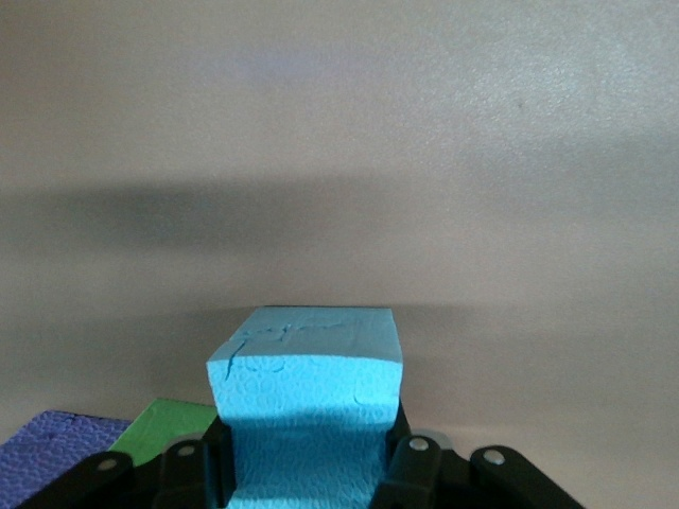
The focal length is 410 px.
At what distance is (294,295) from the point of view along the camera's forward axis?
179 mm

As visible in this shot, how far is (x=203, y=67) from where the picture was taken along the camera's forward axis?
0.162 metres

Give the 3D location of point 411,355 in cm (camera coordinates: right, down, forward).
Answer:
(3.1, 4.5, 18.4)

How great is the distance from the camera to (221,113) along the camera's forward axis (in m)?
0.165

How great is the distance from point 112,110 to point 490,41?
0.501 feet

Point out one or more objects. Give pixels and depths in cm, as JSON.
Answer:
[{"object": "light blue block", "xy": [309, 407], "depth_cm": 12.0}]

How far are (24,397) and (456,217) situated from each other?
0.760 ft

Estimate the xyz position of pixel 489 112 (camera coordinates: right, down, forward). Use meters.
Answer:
(0.057, -0.055, 0.157)

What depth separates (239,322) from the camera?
0.184 meters

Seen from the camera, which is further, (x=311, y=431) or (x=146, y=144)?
(x=146, y=144)

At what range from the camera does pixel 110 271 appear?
186 millimetres

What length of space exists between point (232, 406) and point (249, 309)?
0.212 feet

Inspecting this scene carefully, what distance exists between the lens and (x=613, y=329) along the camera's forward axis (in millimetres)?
174

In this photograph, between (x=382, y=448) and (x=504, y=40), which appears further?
(x=504, y=40)

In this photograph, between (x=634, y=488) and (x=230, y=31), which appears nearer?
(x=230, y=31)

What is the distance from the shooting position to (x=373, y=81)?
158 mm

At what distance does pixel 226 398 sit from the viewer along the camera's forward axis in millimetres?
121

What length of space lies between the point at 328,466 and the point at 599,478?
5.85 inches
